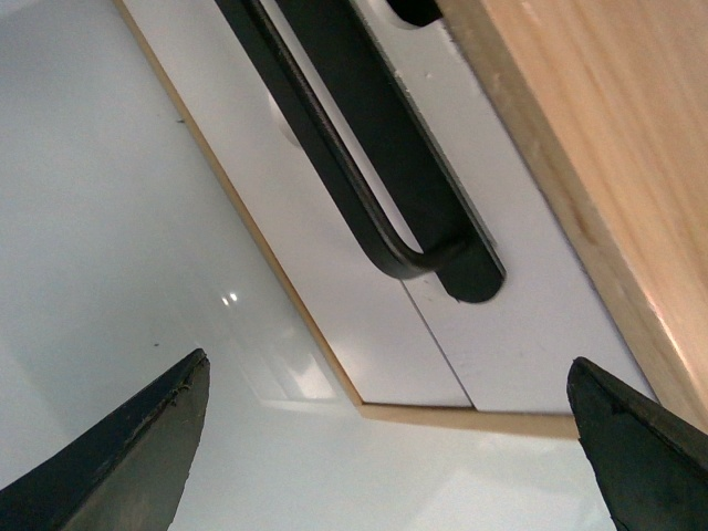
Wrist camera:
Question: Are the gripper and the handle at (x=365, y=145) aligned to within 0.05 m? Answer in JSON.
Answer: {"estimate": true}

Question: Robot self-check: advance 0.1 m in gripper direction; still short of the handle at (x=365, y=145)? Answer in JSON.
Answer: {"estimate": false}

